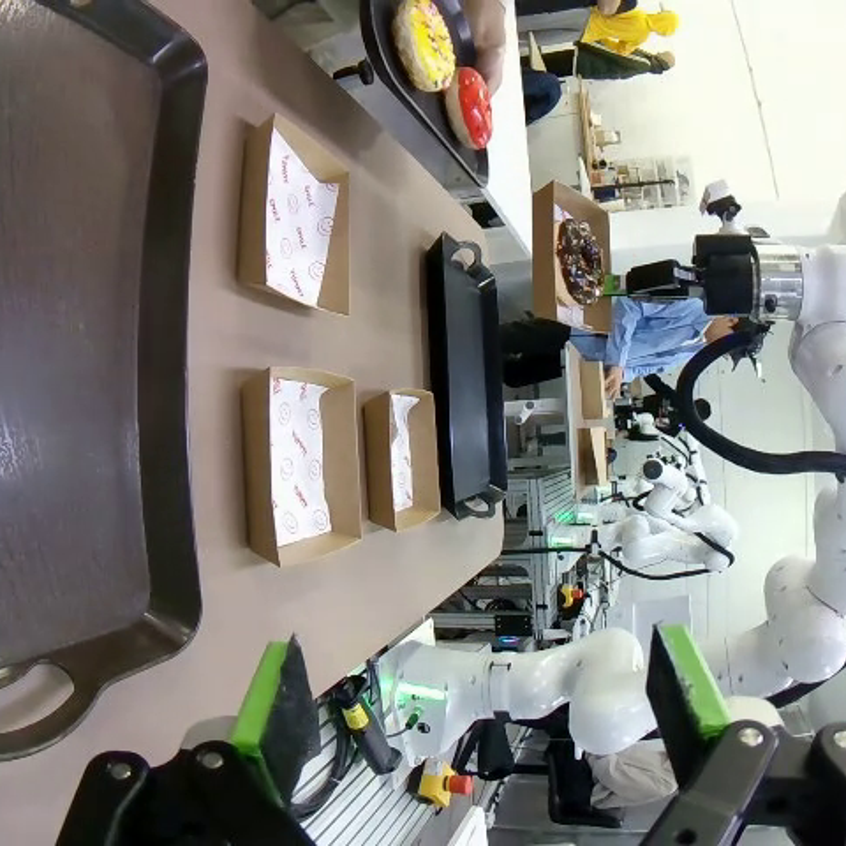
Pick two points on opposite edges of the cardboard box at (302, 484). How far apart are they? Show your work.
True size ≈ 15.9 cm
Edges: (297, 368), (306, 561)
Apparent size = √((306 − 297)² + (561 − 368)²) = 193 px
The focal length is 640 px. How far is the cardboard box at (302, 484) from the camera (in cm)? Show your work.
Depth = focal length × true size ÷ apparent size = 640 × 15.9 ÷ 193 = 52.7 cm
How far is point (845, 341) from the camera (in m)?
0.611
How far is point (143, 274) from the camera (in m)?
0.343
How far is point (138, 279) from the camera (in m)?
0.341
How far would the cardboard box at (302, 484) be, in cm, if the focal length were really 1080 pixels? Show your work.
Depth = focal length × true size ÷ apparent size = 1080 × 15.9 ÷ 193 = 89.0 cm
